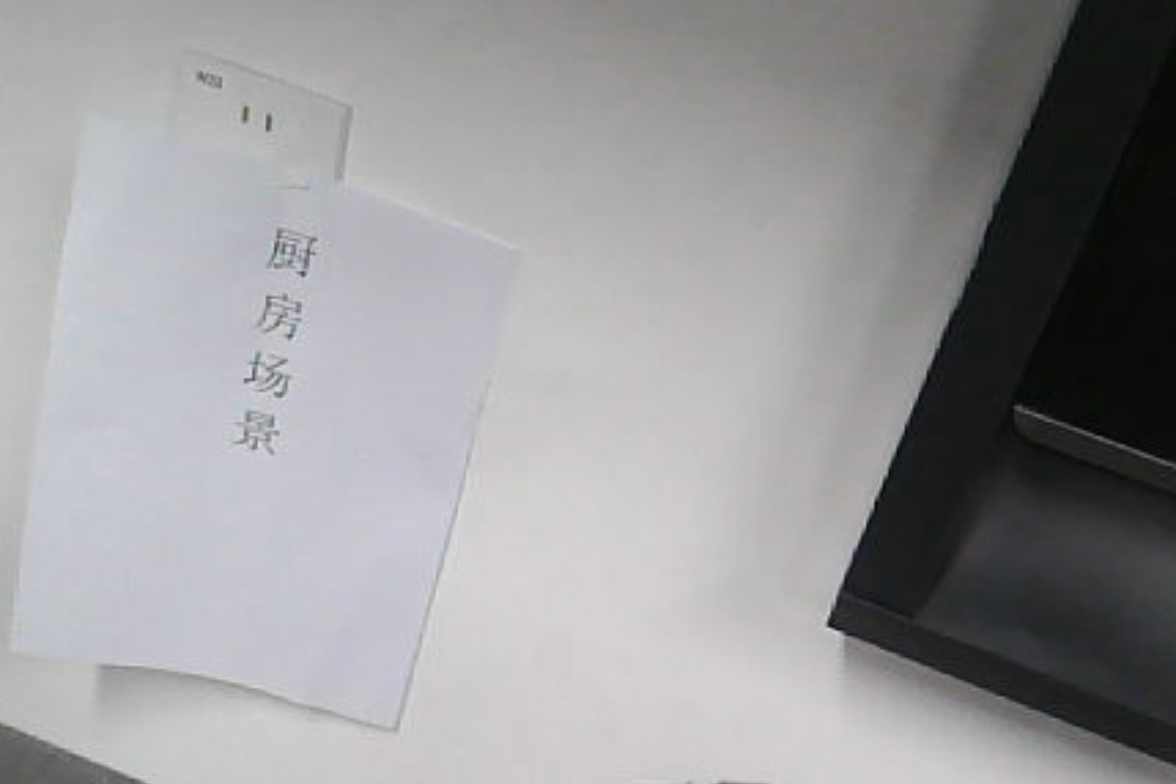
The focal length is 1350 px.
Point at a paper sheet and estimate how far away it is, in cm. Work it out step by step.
Position in the image: (275, 349)
Edges: (48, 384), (464, 470)
Size in pixels = sqrt((464 - 48)^2 + (470 - 384)^2) = 425 px
True size: about 20.6 cm
Distance = focal length * true size / size in pixels = 1350 * 20.6 / 425 = 65.4 cm
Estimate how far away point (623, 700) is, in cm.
73.7
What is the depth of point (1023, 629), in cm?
59.6
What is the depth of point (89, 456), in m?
0.696
